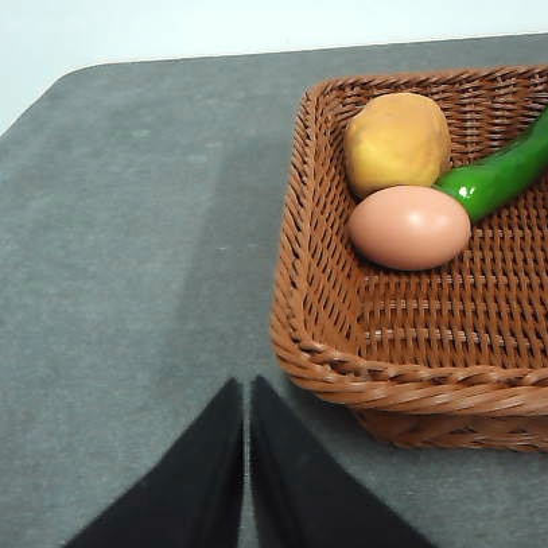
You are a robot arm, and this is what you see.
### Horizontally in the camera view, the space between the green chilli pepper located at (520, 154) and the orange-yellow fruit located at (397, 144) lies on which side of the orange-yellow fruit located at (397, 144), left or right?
right

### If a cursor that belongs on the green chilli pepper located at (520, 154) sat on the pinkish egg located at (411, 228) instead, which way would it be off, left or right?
left

